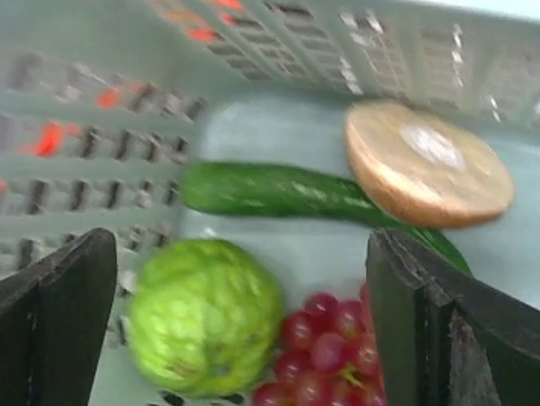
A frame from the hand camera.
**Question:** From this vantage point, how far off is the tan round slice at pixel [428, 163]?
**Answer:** 9.4 inches.

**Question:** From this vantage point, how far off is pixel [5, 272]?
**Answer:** 8.2 inches.

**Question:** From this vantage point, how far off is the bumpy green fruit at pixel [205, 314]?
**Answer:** 10.2 inches.

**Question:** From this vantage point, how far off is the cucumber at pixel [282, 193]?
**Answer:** 11.3 inches.

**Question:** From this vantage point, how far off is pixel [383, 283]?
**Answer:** 5.1 inches.

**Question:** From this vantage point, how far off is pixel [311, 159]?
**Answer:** 12.3 inches.

